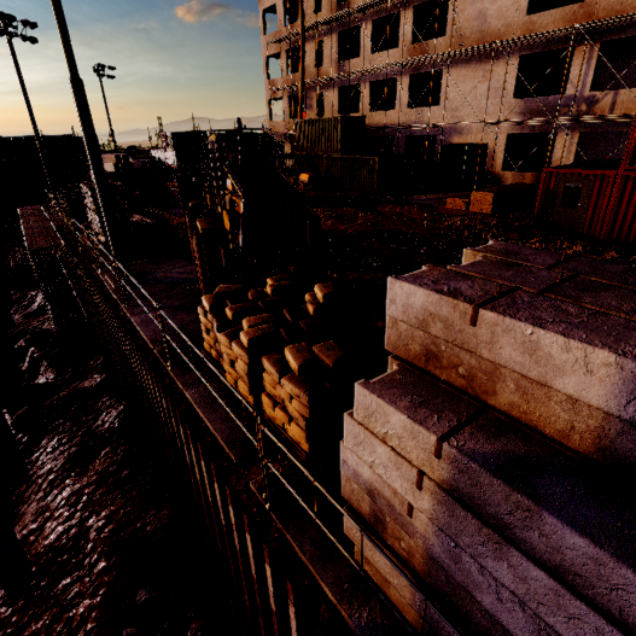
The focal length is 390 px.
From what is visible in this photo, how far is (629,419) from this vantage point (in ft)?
7.47

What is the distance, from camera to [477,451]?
2.61m

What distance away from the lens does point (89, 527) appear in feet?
38.3

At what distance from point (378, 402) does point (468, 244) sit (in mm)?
13677

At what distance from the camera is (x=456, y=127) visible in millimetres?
26046

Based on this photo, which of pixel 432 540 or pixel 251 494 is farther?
pixel 251 494

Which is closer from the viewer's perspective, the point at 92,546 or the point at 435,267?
the point at 435,267

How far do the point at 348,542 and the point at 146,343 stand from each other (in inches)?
256

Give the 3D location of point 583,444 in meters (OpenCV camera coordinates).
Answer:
(1.70, 0.81, 2.55)

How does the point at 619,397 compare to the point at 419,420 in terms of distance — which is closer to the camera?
the point at 619,397

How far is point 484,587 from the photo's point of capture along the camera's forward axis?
8.99 feet

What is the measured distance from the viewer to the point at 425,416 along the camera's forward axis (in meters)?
2.93

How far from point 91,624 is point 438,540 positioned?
33.9 ft

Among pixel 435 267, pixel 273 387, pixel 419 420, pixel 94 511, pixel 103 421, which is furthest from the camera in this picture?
pixel 103 421

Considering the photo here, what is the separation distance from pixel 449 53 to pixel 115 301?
24.0 meters

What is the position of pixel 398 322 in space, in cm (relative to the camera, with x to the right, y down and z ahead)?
(74, 4, 357)

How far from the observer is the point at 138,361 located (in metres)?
8.94

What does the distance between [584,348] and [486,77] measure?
89.8 ft

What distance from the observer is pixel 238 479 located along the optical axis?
5252mm

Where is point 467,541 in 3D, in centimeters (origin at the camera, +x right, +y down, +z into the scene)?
(103, 154, 273)

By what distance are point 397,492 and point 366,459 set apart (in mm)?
377

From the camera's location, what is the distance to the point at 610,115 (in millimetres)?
18213

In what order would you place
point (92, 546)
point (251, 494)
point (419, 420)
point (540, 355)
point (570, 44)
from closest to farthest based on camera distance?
point (540, 355) → point (419, 420) → point (251, 494) → point (92, 546) → point (570, 44)
